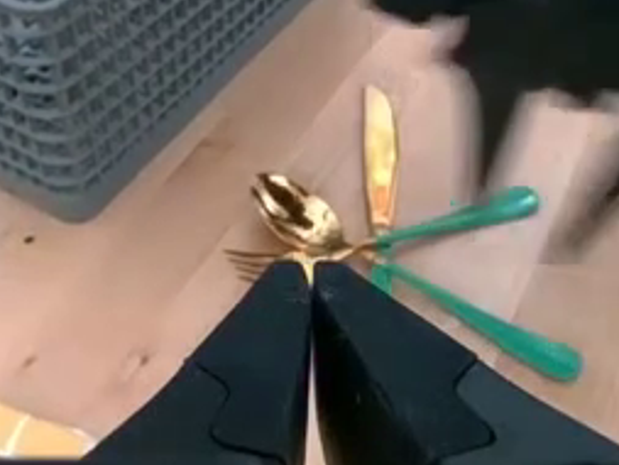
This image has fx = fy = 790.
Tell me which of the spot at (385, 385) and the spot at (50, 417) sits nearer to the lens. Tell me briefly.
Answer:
The closer one is the spot at (385, 385).
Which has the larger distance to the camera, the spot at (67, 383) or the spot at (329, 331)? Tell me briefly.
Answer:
The spot at (67, 383) is farther.
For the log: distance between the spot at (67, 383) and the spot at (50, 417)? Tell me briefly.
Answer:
Roughly 17 millimetres in a straight line.
